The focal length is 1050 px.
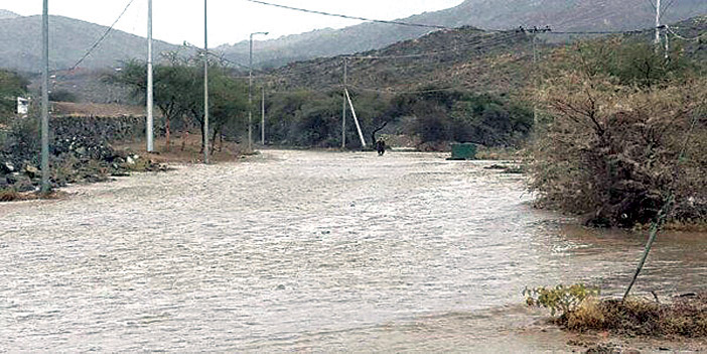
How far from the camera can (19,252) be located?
19.4 meters

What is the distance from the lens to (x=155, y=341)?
37.2ft

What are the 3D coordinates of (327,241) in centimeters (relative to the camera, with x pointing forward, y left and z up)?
(2103, 51, -129)

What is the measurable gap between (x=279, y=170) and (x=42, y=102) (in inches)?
802

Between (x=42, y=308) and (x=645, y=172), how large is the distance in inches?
530

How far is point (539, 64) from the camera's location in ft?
141

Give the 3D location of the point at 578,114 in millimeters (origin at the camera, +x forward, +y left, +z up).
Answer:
(22906, -4908, 1362)

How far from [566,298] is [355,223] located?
13.3 meters

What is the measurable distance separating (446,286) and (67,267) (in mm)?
6398

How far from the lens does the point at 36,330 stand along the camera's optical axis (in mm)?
12078

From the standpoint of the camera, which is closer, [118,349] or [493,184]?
[118,349]

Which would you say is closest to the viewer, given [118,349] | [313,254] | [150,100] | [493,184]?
[118,349]

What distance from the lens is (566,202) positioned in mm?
24797

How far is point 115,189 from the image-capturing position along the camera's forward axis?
3709cm

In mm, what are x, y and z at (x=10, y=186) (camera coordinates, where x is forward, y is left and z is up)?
(35188, 11486, -304)

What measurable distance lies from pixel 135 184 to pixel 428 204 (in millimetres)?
14104

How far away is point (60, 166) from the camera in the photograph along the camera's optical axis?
4409 cm

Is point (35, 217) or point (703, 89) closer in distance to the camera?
point (703, 89)

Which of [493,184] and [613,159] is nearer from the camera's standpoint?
[613,159]

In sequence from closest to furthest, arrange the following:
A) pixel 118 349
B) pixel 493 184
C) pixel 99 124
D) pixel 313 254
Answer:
pixel 118 349 → pixel 313 254 → pixel 493 184 → pixel 99 124

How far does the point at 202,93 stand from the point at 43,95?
35.8 metres

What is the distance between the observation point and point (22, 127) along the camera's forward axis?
48906mm

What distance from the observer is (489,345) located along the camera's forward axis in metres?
11.0
